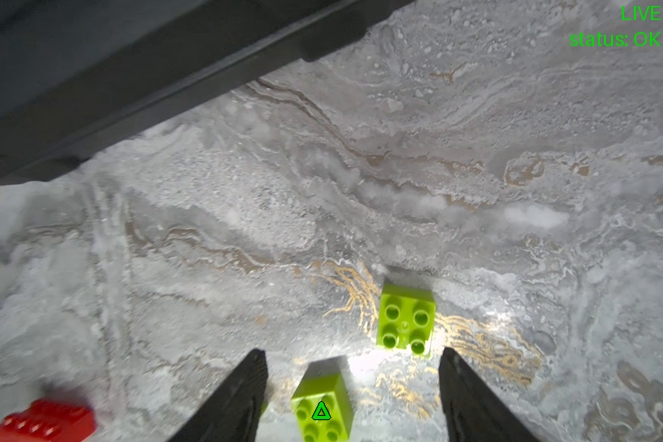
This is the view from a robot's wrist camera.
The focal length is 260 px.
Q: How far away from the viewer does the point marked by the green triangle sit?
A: 16.4 centimeters.
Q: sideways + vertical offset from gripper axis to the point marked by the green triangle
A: Left by 2.1 centimeters, down by 8.8 centimeters.
